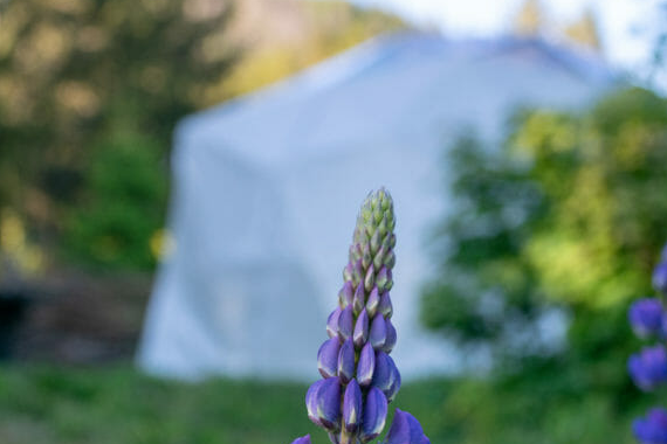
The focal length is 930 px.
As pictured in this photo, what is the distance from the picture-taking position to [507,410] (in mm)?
7096

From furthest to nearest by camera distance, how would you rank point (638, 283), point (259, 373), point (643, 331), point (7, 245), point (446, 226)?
point (7, 245), point (259, 373), point (446, 226), point (638, 283), point (643, 331)

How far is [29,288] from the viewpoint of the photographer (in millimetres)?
15404

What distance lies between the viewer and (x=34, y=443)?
7.30 metres

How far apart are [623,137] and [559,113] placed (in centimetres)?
75

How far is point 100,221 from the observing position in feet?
71.4

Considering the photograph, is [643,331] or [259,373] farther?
[259,373]

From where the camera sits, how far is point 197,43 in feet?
95.1

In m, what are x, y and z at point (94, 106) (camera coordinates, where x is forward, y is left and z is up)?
(26.90, 6.82, 3.28)

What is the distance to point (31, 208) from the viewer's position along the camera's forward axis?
26.3 m

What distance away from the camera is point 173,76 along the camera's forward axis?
27.8 m

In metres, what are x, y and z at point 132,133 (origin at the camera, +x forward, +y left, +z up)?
(23.08, 4.91, 2.16)

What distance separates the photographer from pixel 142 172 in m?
22.1

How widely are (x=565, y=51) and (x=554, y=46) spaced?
0.30 metres

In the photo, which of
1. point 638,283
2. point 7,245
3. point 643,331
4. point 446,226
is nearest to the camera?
point 643,331

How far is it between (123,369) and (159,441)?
14.2 feet

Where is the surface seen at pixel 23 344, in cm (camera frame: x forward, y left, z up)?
(1608, 530, -210)

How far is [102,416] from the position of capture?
8.19 m

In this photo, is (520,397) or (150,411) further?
(150,411)

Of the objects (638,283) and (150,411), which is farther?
(150,411)

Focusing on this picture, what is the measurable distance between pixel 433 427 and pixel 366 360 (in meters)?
6.88

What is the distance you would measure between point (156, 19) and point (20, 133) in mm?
11132

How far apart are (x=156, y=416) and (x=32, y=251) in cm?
2033
